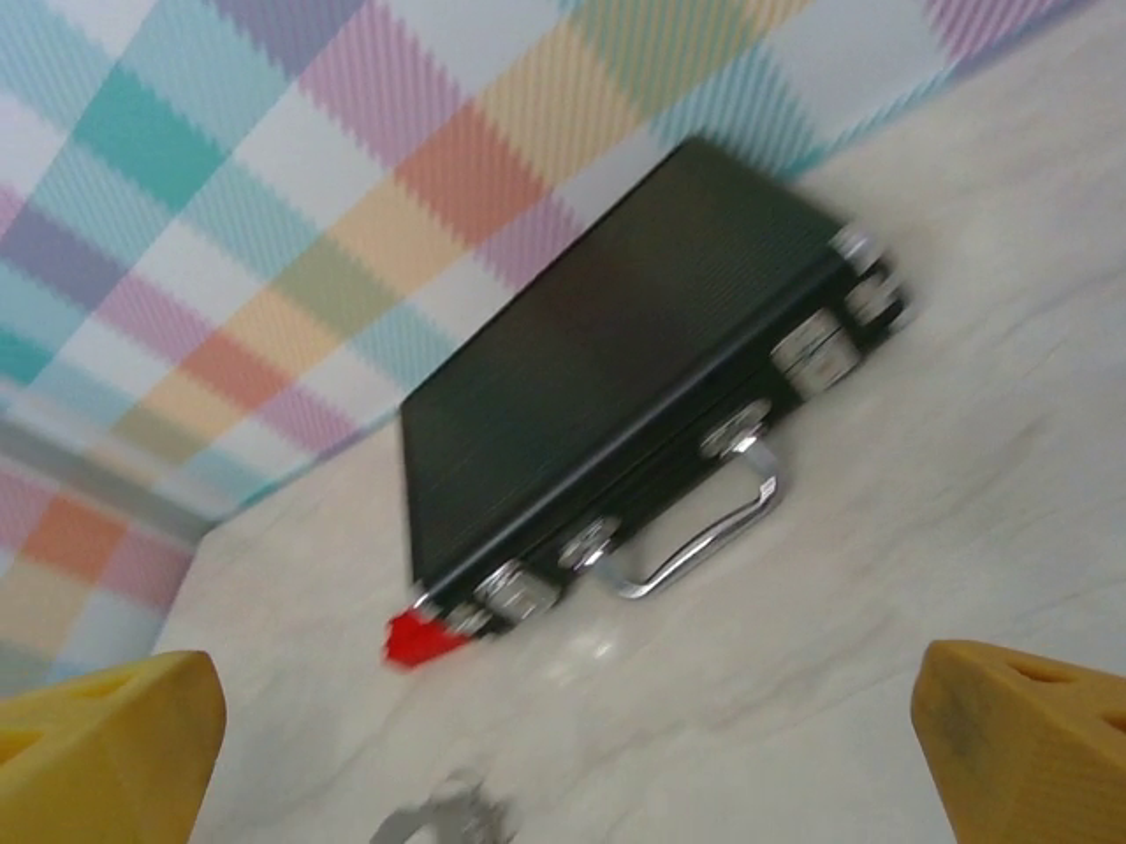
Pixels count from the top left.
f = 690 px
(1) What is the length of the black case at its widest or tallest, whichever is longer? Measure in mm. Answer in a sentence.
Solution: The estimated length of the black case is 283 mm.
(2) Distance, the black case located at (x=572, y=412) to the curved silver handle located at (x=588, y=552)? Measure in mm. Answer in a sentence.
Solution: Taking depth into account, the black case located at (x=572, y=412) and the curved silver handle located at (x=588, y=552) are 74 mm apart.
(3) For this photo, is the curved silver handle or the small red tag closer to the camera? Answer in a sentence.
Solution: Of the curved silver handle and the small red tag, nearest the camera position is the curved silver handle.
